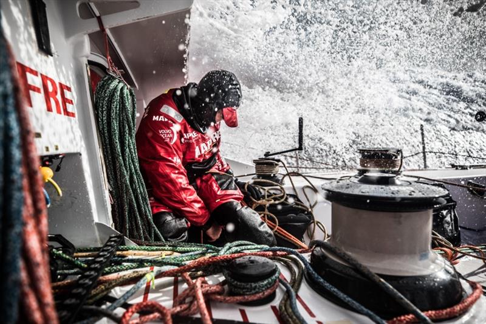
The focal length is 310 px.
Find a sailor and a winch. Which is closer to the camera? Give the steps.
Sailor: at (195, 165), depth ~ 173.4 cm
Winch: at (387, 241), depth ~ 73.5 cm
Depths: 73.5 < 173.4
Closer to the camera: winch
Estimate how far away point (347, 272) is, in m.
0.733
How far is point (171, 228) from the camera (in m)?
1.423
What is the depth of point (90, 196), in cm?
109.5
